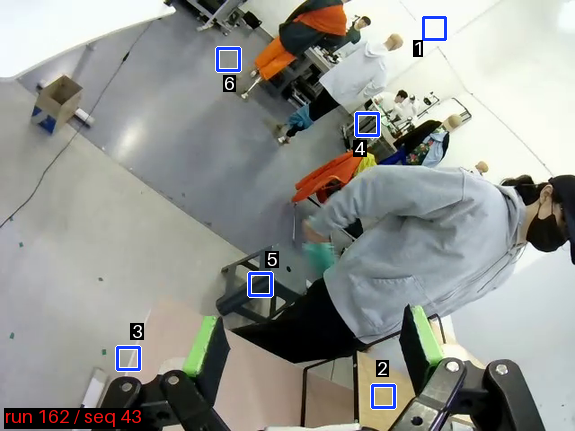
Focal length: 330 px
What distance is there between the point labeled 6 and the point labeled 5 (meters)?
The Euclidean distance from the point labeled 6 to the point labeled 5 measures 3.45 meters.
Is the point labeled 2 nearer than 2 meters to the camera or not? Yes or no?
Yes
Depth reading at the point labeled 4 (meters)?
Relative to the camera, the point labeled 4 sits at a depth of 5.61 meters.
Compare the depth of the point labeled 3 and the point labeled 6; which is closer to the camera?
Of the point labeled 3 and the point labeled 6, the lower depth value goes to the point labeled 3.
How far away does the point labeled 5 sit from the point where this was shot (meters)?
From the look of it, the point labeled 5 is 1.67 meters from the camera.
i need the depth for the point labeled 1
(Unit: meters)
From where the picture was taken, the point labeled 1 is about 5.42 meters away.
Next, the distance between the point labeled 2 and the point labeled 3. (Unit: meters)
Straight-line distance, the point labeled 2 to the point labeled 3: 1.13 meters.
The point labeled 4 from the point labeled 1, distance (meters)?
distance from the point labeled 4 to the point labeled 1 is roughly 2.75 meters
